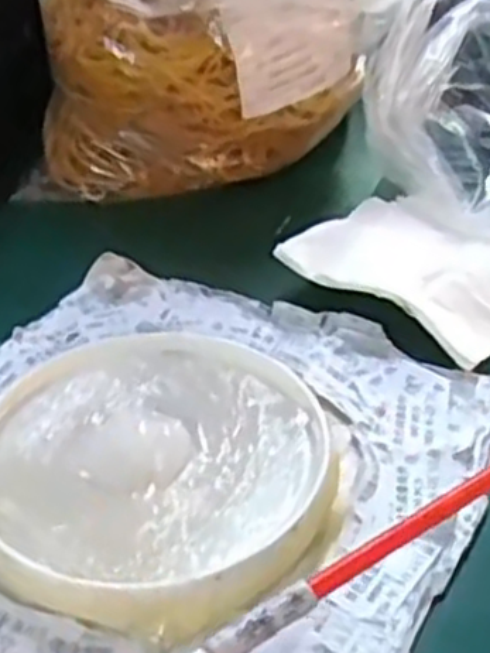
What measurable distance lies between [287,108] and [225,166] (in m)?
0.043

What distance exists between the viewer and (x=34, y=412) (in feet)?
1.140

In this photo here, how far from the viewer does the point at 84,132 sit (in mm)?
485

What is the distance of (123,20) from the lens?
438mm

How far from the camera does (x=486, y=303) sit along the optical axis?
1.324 feet

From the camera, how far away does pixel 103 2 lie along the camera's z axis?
1.433ft

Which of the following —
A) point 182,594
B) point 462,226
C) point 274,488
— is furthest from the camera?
point 462,226

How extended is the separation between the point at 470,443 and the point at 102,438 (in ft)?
0.436

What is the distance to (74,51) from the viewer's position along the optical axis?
1.504 feet

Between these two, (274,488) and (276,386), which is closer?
(274,488)

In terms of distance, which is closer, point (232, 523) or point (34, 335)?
point (232, 523)

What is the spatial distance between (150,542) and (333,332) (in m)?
0.133

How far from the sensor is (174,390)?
0.355 meters

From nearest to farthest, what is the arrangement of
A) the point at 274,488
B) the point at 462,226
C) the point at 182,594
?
the point at 182,594 → the point at 274,488 → the point at 462,226

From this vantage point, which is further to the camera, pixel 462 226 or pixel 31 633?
pixel 462 226

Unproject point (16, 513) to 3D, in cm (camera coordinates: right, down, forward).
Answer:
(-7.2, 5.9, 30.8)

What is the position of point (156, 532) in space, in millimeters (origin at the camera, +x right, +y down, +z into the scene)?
(-28, 64, 302)

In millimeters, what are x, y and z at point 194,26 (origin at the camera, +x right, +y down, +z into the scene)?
(-24, -141, 442)

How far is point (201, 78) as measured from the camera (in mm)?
451

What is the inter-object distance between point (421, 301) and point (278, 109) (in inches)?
5.44

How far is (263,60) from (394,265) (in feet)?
0.400

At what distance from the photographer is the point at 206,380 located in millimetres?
359

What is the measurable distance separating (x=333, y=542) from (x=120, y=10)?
26.3cm
